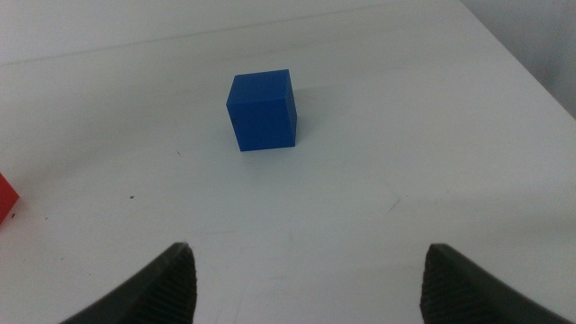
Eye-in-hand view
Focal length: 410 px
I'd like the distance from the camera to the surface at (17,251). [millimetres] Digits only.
316
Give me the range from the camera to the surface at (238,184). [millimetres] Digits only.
334
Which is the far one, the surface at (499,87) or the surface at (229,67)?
surface at (229,67)
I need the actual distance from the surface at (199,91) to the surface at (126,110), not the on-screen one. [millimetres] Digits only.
86
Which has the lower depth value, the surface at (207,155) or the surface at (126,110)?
surface at (207,155)
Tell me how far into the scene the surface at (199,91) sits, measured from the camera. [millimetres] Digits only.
477
